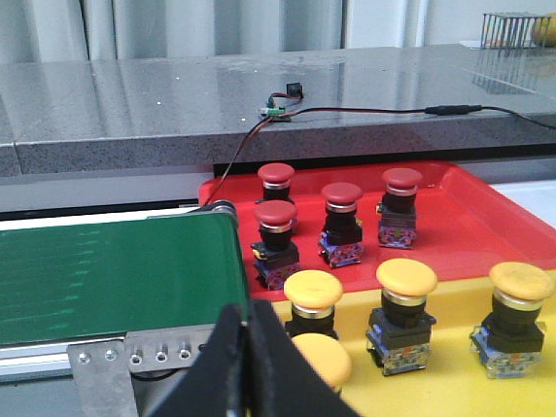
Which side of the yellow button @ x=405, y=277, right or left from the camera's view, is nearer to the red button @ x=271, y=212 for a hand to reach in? left
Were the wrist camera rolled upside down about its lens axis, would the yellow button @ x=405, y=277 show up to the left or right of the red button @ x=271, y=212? left
